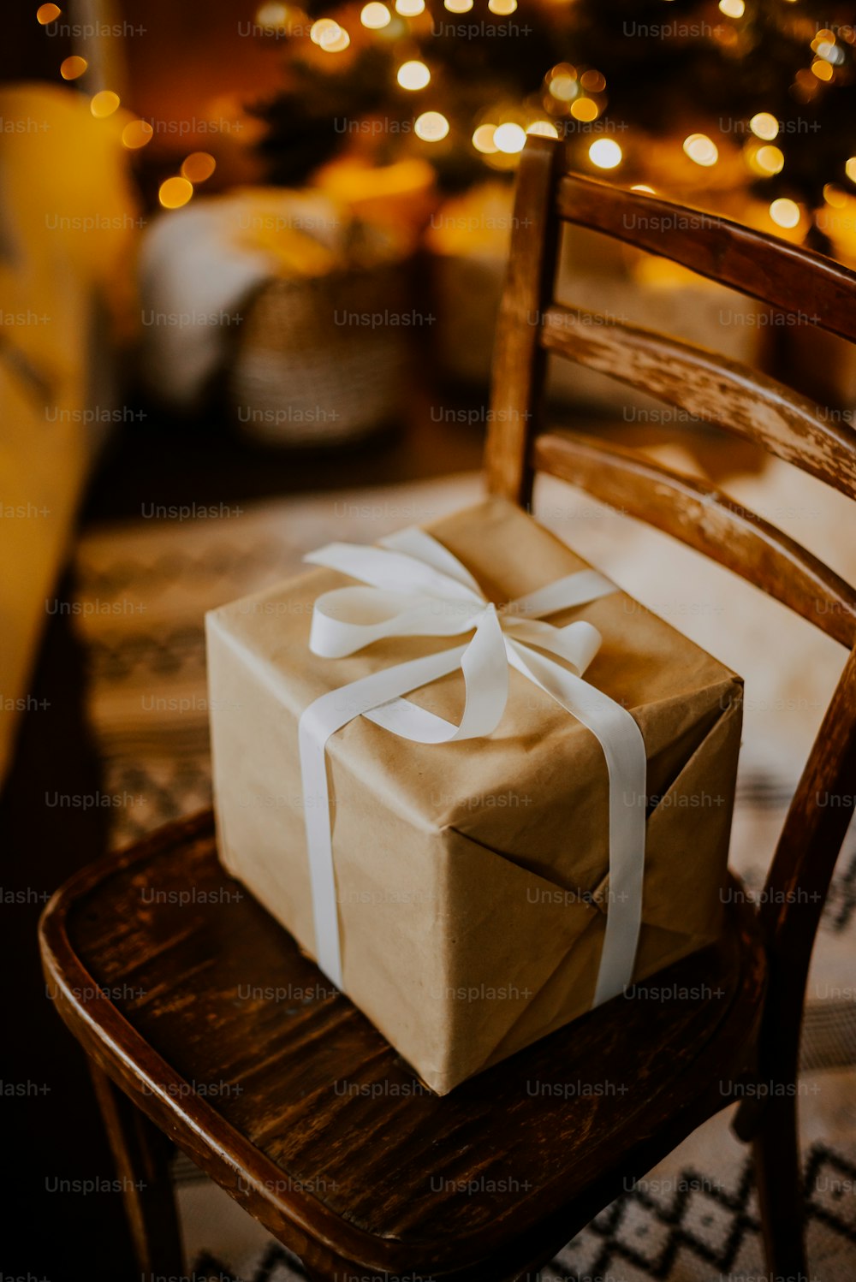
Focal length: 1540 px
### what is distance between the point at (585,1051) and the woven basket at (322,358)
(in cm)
~146.8cm

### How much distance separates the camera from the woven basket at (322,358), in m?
~2.170m

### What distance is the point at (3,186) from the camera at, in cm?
~185.0cm

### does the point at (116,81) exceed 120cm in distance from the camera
yes

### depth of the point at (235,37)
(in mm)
~2730mm

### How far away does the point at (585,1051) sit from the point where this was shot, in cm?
~86.5cm

